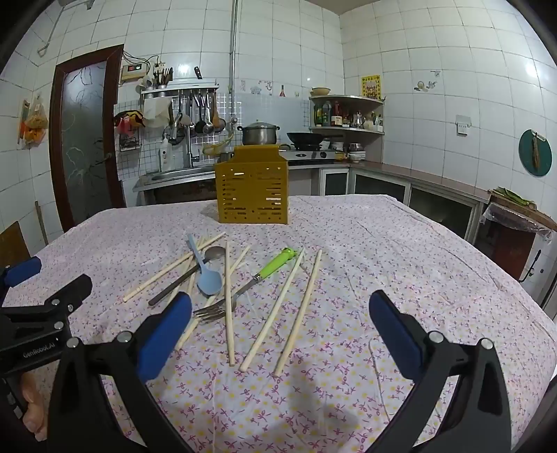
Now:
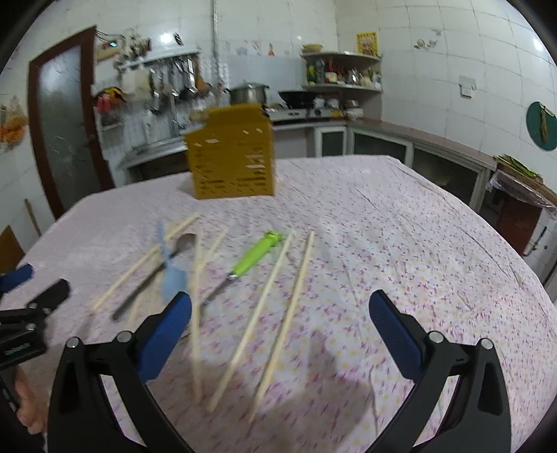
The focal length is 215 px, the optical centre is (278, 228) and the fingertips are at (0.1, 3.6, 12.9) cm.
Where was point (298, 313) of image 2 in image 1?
[311, 302]
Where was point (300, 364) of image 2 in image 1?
[315, 335]
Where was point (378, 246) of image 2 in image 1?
[373, 261]
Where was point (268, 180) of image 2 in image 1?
[283, 211]
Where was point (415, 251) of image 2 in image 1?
[403, 265]
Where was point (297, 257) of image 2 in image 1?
[309, 267]
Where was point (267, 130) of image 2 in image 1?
[285, 168]
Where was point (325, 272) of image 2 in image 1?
[331, 277]
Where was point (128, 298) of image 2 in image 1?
[163, 290]
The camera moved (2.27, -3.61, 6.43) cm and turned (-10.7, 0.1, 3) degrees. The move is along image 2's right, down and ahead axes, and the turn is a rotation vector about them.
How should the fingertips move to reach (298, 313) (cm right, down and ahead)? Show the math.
Match in image 1: (311, 302)
Lens distortion: small
With the camera's turn undone = (311, 302) rotated by (10.7, -0.1, -3) degrees = (312, 258)
Parallax in y = 258 - 313 = -55 px
Pixels from centre = 258 - 228 = 30 px
Depth = (focal length × move down - pixels from centre × move ahead) / parallax = (215 × (-3.61) - 30 × 6.43) / (-55) = (-776.15 - 192.9) / (-55) = -969.05 / (-55) = 17.6 cm
Right of the camera ≈ 1.7 cm
Down from the camera ≈ 7.3 cm
Offset = (right, down, depth) - fingertips = (1.7, 7.3, 17.6) - (0.1, 3.6, 12.9) = (1.6, 3.7, 4.7) cm
Would closing now pinch that exact spot? no
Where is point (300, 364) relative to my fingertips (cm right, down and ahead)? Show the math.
Match in image 1: (315, 335)
Lens distortion: too large to triangulate
Estimated depth ≈ 13.5 cm
Right of the camera ≈ 1.6 cm
Down from the camera ≈ 10.0 cm
Offset = (right, down, depth) - fingertips = (1.6, 10.0, 13.5) - (0.1, 3.6, 12.9) = (1.5, 6.4, 0.6) cm
Would closing now pinch that exact spot? no
